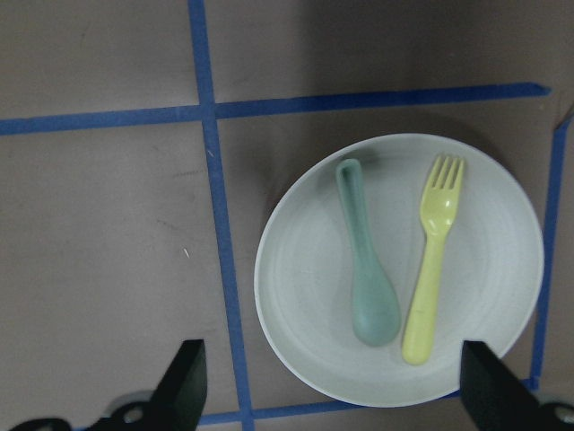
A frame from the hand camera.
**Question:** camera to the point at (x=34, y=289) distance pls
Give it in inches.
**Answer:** 11.6 inches, roughly.

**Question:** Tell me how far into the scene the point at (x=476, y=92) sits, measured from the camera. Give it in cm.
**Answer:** Roughly 27.6 centimetres.

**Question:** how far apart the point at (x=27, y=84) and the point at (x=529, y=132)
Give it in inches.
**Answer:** About 12.9 inches apart.

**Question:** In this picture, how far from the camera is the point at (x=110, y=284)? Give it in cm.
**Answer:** About 29.9 centimetres.

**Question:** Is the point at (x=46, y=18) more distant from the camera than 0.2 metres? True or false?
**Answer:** true

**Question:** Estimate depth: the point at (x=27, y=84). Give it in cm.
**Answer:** Roughly 25.6 centimetres.

